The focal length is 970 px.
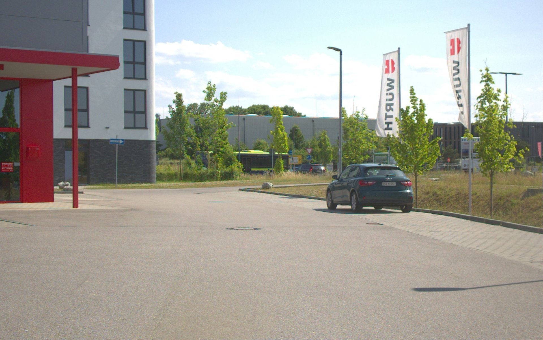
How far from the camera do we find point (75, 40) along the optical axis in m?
28.0

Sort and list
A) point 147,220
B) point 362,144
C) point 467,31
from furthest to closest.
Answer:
point 362,144, point 467,31, point 147,220

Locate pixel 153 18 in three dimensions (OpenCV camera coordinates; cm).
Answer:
(-759, -957, 6324)

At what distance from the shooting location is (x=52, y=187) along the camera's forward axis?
104ft

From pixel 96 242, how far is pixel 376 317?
8.96 metres

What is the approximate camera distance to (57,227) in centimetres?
2070

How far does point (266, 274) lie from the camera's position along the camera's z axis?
12629 mm

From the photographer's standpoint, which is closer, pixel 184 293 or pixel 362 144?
pixel 184 293

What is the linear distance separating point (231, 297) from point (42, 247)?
6657 millimetres

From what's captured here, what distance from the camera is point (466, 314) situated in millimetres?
9505

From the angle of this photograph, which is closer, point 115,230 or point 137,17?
point 115,230

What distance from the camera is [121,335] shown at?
27.3 feet

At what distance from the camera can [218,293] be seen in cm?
1087

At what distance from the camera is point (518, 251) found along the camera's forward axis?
1599cm

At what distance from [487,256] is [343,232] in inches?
206

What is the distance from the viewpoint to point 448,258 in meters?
14.7

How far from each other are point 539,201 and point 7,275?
90.3 feet

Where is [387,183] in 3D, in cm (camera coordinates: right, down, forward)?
(331, 46, 2720)

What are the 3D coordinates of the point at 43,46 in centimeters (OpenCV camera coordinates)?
(-640, -337, 2743)

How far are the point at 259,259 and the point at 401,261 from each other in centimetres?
210

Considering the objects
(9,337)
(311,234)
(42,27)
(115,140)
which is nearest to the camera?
(9,337)

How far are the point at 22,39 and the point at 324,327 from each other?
66.8 feet

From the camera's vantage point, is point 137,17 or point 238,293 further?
point 137,17
